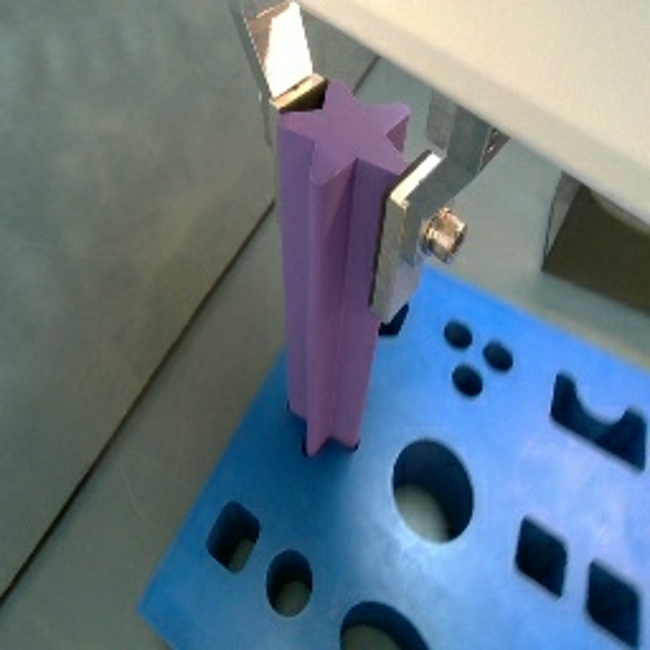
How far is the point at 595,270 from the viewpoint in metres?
0.33

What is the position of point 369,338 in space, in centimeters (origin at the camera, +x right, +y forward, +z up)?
(2.1, 15.9, -0.3)

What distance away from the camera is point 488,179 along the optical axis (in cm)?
42.0

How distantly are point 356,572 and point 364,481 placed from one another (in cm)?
3.5

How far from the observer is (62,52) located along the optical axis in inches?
10.73

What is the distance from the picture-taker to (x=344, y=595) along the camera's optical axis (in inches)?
7.34

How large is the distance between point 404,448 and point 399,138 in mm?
129

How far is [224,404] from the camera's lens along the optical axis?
292 millimetres

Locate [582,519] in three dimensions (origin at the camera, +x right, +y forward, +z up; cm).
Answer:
(13.6, 20.2, -7.4)

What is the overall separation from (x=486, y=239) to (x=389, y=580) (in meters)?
0.27

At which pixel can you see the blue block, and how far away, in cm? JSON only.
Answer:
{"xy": [483, 603], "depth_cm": 18.4}

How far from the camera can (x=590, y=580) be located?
200mm

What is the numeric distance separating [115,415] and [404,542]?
8.08 inches

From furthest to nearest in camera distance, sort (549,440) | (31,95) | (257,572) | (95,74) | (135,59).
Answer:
1. (135,59)
2. (95,74)
3. (31,95)
4. (549,440)
5. (257,572)

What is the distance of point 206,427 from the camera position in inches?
11.15

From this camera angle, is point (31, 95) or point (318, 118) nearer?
point (318, 118)

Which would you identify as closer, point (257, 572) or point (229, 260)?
point (257, 572)

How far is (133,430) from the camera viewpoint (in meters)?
0.28
